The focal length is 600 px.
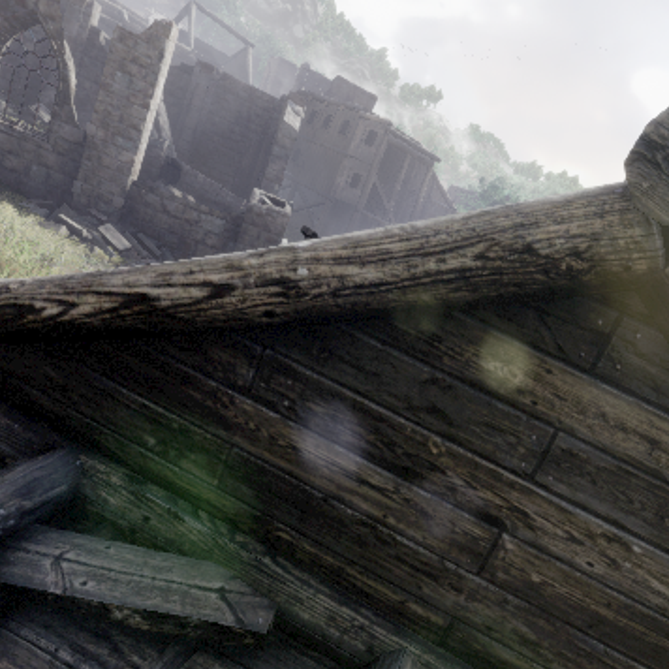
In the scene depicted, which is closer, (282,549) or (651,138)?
(651,138)

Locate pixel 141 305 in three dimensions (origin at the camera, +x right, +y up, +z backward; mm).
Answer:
(-937, 130, -3249)

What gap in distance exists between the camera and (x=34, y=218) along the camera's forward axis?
17966 millimetres

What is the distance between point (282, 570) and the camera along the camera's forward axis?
3302mm

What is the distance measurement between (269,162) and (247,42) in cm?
3022

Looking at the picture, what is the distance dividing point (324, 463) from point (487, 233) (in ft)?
4.82

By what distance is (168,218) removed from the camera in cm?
2052

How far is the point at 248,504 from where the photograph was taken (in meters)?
3.40

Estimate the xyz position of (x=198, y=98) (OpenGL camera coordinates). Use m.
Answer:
(-7.26, 13.05, -37.07)

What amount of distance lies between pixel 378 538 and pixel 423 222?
164 cm

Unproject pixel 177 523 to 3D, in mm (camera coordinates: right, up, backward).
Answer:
(-860, -1071, -3472)

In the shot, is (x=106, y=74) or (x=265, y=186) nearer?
(x=106, y=74)

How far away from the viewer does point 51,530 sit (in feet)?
10.9

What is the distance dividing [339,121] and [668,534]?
137 ft

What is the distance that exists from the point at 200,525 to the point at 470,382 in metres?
1.76

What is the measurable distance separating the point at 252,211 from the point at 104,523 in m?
17.6

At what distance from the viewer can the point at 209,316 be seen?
3.12 m

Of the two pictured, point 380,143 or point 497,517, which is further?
point 380,143

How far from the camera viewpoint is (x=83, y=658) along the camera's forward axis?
2.80 meters

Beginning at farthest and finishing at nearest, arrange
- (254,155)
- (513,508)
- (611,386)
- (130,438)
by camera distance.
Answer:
(254,155)
(130,438)
(513,508)
(611,386)

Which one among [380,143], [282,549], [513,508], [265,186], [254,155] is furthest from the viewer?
[380,143]

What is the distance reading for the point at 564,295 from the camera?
8.17ft

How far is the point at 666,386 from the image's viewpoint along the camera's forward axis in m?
2.42
